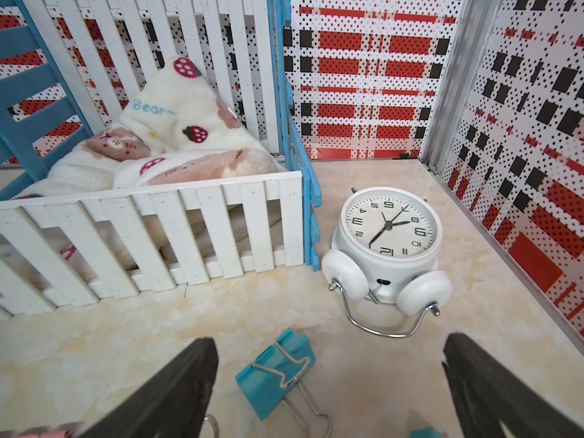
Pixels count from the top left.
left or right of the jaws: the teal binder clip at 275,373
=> From what I can see, left.
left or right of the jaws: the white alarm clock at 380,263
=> From what I can see, right.
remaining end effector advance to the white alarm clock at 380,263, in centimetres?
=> 11.2 centimetres ahead.
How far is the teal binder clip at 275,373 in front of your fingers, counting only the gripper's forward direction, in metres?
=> Estimated 0.037 metres.
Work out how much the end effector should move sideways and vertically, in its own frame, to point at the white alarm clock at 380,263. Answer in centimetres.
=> It's 4.5 centimetres right and 4.3 centimetres down.
